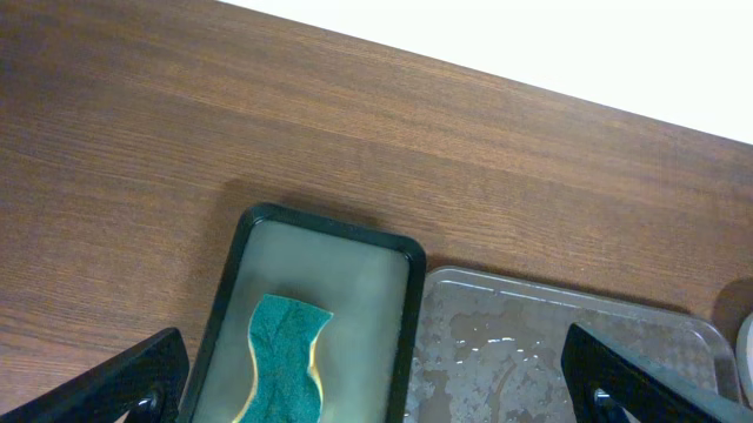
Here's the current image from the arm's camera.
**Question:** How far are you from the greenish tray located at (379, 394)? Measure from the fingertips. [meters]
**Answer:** 0.31

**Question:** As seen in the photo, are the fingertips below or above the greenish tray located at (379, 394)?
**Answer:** above

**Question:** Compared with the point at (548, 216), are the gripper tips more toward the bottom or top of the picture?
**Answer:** bottom

